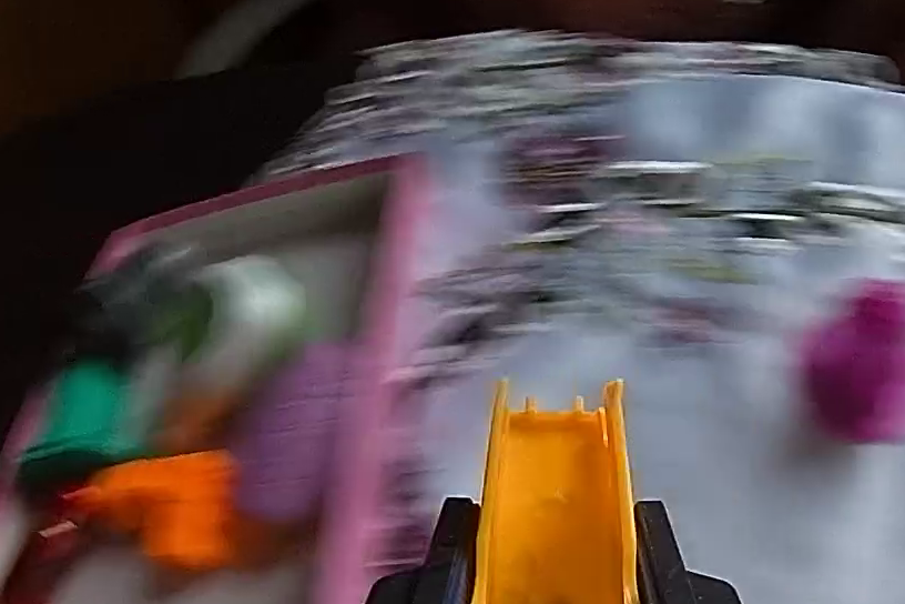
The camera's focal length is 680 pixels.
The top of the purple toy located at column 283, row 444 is 0.029 m above the bed.
